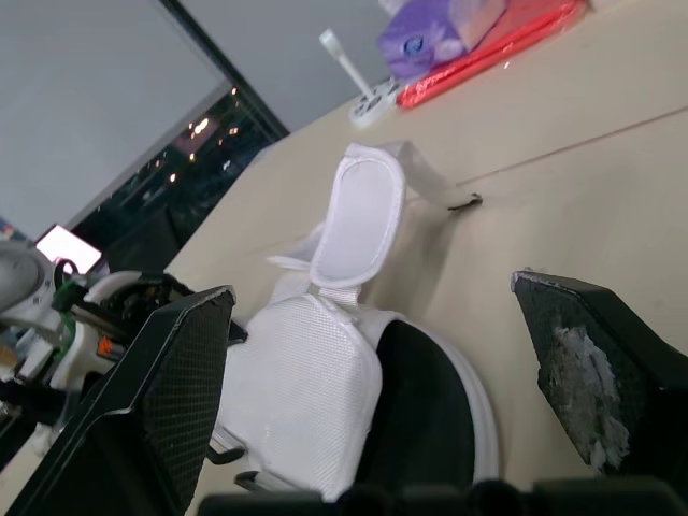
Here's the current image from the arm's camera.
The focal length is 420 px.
At what distance from the camera does pixel (170, 225) appear?
The distance from the camera to pixel (170, 225) is 39.4 in.

From pixel (215, 315), how far is pixel (413, 314)?
distance from pixel (215, 315) to pixel (413, 314) is roughly 7.1 in

Pixel (413, 314) and pixel (504, 63): which is further from the camera?
Between pixel (413, 314) and pixel (504, 63), the object deeper in the scene is pixel (504, 63).

i need the depth for pixel (337, 419)
The camera is separated from pixel (337, 419) by 7.1 in.

